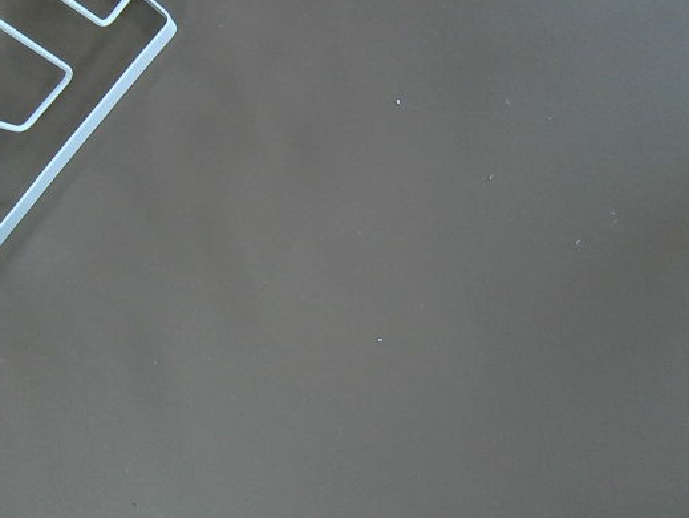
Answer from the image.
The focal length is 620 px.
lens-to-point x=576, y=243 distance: 34.6 cm
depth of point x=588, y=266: 34.6 cm
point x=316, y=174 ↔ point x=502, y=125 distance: 10.6 cm
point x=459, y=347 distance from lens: 34.3 cm
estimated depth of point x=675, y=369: 34.8 cm
